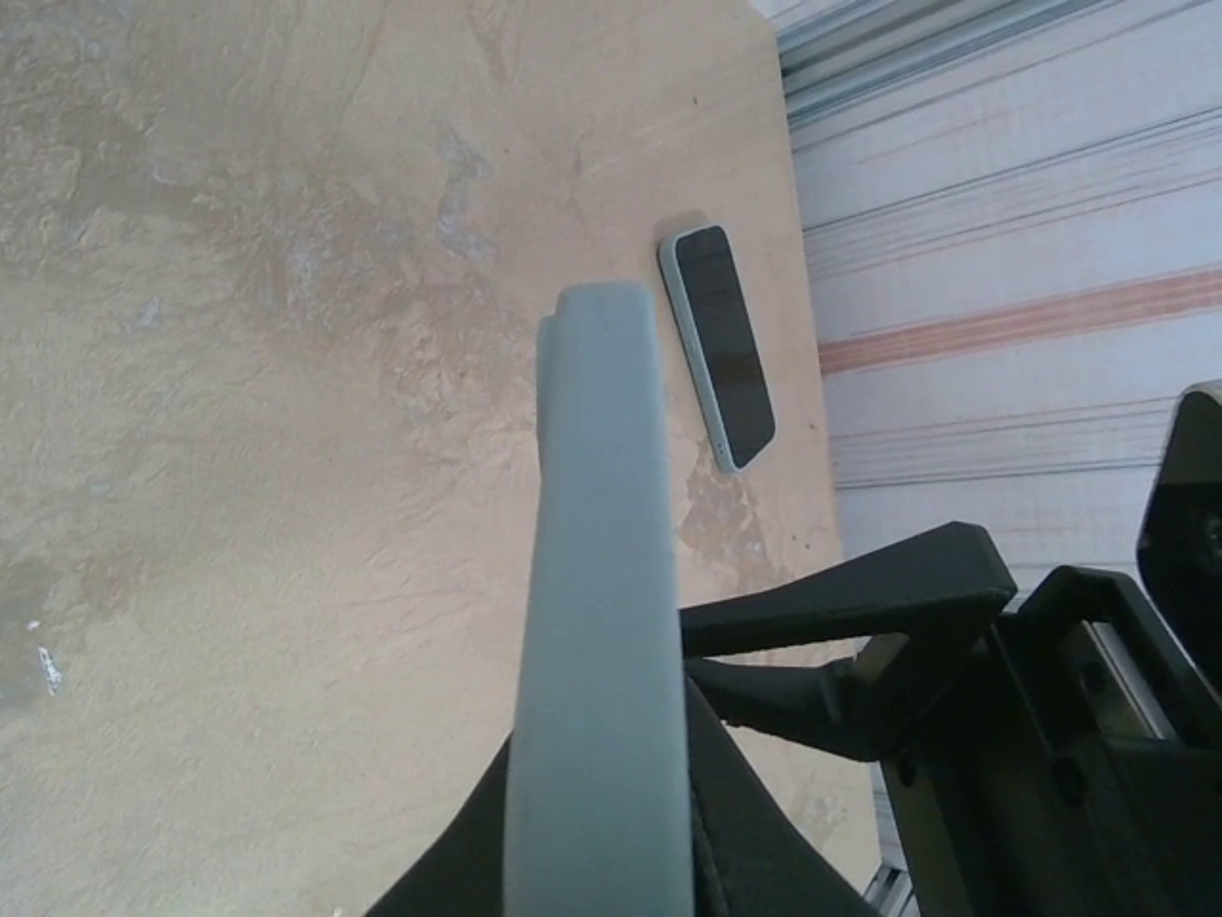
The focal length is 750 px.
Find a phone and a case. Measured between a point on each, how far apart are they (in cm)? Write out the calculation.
Phone: pixel (720, 344), depth ≈ 46.1 cm
Case: pixel (596, 574), depth ≈ 6.8 cm
Gap in the image plane ≈ 10.7 cm
Depth gap = 46.1 - 6.8 = 39.3 cm
Straight-line distance = sqrt(gap in the image plane^2 + depth gap^2) = sqrt(10.7^2 + 39.3^2) = 40.7 cm
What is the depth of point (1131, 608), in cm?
13.9
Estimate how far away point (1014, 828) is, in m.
0.137
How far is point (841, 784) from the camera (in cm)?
57.0
